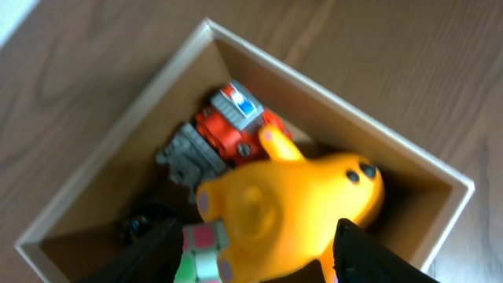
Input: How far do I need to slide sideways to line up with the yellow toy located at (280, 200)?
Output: right: 1.5 cm
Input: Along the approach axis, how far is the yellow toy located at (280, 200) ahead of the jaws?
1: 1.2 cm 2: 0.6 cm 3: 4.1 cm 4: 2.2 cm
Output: 3
